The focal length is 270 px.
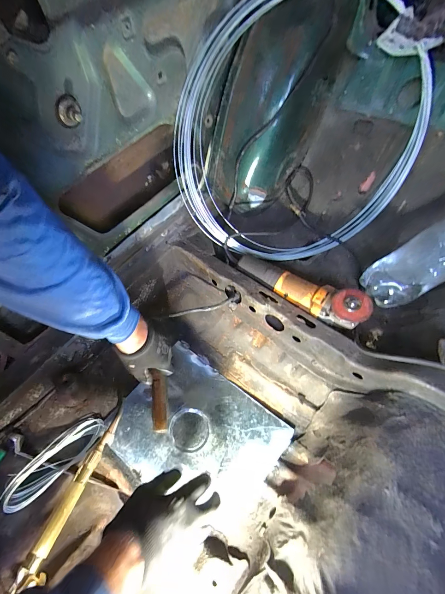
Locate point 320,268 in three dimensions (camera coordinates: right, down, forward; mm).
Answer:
(221, -60, 666)

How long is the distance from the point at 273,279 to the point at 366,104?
16.57 inches

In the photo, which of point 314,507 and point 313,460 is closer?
point 314,507

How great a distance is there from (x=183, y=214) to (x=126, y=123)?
256 mm

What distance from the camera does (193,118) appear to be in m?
0.568

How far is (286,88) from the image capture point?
570 mm

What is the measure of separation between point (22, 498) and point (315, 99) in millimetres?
981

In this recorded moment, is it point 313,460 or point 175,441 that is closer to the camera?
point 313,460

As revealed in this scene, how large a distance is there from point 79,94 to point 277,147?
40.9 centimetres

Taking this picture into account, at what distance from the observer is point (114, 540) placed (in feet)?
0.907

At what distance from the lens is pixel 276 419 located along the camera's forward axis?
542 mm

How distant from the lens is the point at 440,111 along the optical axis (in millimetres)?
594

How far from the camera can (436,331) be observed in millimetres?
499

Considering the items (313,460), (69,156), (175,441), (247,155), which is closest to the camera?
(69,156)

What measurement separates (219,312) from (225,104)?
1.451ft

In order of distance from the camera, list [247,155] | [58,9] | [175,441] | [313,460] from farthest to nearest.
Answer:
[247,155] → [175,441] → [313,460] → [58,9]

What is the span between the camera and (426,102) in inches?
22.73

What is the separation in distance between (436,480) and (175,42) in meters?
0.742

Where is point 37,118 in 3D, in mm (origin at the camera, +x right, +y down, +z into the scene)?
(-248, -233, 342)

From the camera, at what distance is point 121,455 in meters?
0.503

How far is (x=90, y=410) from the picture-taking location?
528mm

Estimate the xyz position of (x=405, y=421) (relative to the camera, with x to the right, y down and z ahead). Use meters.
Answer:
(0.258, 0.183, 0.407)

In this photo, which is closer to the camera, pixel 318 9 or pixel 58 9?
pixel 58 9
